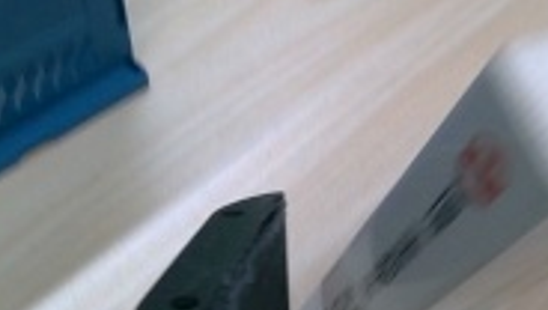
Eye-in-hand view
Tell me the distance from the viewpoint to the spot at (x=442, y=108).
Estimated at 0.240 m.

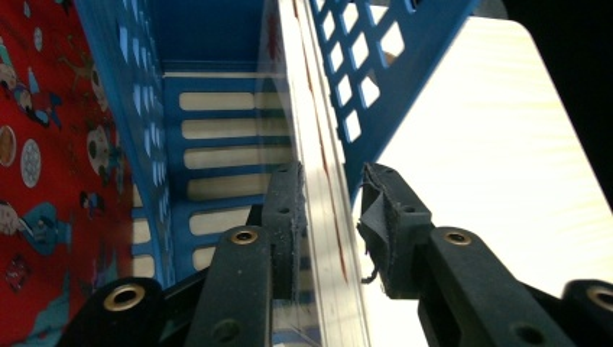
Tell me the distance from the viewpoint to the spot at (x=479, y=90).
Estimated at 0.350 m.

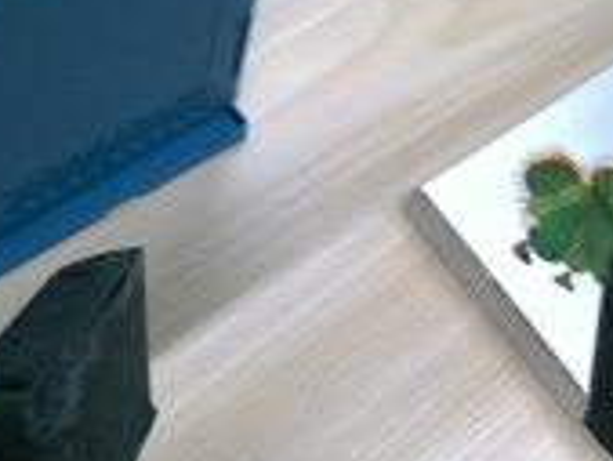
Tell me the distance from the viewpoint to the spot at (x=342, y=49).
Estimated at 0.257 m.

